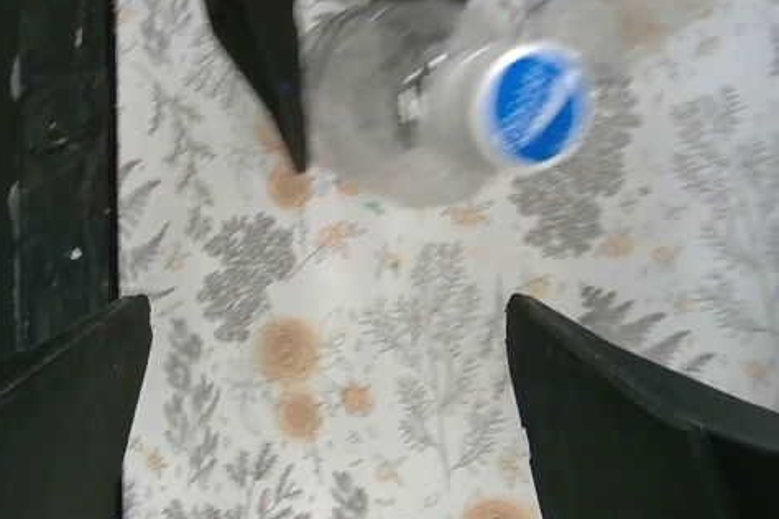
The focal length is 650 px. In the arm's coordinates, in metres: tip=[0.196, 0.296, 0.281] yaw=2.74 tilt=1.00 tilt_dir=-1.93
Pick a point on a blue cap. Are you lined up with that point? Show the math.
Blue cap: pixel (534, 104)
Where the gripper would land if lowered straight down: (357, 308)
Gap right in the image ≈ 0.046 m
Gap up in the image ≈ 0.045 m
Image right, in the arm's axes = (cos(yaw), sin(yaw)) = (cos(2.74), sin(2.74)) = (-0.920, 0.391)
Image up, in the arm's axes = (-sin(yaw), cos(yaw)) = (-0.391, -0.920)
Move = gap right × image right + gap up × image up = 0.046 × (-0.920, 0.391) + 0.045 × (-0.391, -0.920) = (-0.060, -0.023) m
New position = tip + move = (0.196, 0.296) + (-0.060, -0.023) = (0.136, 0.273) m
Length of the move = √((-0.060)² + (-0.023)²) = 0.064 m
Lined up (within 0.02 m)? 0.064 ≥ 0.02, so no
